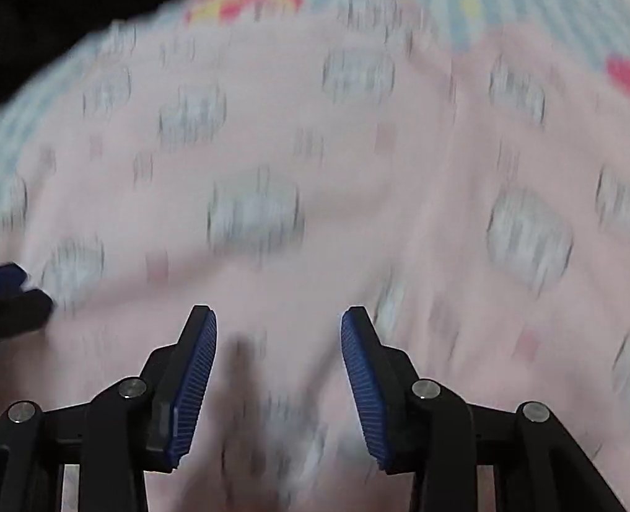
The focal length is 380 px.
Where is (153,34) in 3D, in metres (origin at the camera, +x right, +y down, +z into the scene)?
(-0.134, -0.187, 0.263)

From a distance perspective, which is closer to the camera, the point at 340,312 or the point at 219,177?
the point at 340,312

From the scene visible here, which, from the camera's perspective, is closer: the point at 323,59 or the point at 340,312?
the point at 340,312

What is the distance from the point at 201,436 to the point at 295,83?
18.8 centimetres

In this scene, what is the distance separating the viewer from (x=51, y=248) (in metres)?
0.169

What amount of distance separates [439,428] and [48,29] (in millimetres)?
417

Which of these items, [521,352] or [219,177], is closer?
[521,352]

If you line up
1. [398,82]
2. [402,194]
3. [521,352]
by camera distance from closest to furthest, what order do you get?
[521,352], [402,194], [398,82]

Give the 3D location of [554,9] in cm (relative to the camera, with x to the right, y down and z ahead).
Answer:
(22.3, -20.8, 23.7)

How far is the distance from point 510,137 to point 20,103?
0.372 m

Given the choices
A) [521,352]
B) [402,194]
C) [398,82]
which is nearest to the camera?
[521,352]

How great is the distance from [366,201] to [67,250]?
0.495ft

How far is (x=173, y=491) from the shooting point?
0.115m

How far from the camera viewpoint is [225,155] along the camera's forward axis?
0.603 feet

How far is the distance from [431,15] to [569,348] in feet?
0.792

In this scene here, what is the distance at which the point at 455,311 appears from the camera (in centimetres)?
13.8

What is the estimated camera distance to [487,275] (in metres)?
0.144

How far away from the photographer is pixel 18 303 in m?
0.134

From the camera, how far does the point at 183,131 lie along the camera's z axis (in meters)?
0.196

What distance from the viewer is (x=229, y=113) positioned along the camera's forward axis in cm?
19.9

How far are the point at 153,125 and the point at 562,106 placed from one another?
0.250 m

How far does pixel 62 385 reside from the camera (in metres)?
0.134

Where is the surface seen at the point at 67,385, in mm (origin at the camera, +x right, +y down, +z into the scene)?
(-105, 59, 134)
